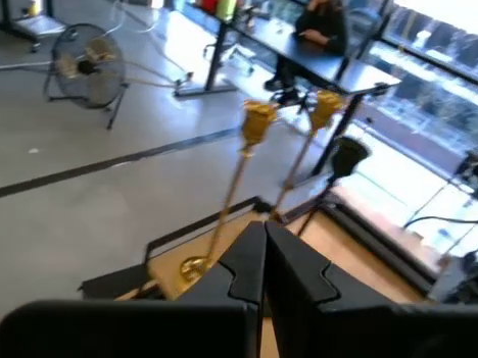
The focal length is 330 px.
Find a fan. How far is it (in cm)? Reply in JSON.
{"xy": [88, 66], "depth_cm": 219.1}
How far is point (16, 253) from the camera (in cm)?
140.4
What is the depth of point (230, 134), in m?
2.69
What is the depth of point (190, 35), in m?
4.25
